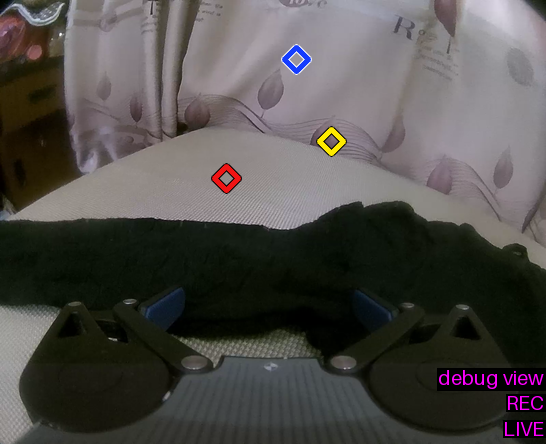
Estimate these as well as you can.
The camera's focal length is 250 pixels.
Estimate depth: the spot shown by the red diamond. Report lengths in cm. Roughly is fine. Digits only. 36
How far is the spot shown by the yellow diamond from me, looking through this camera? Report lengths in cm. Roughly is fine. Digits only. 50
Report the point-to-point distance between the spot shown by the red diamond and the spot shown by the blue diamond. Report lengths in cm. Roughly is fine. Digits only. 29
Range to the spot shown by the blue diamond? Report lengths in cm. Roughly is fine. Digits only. 42
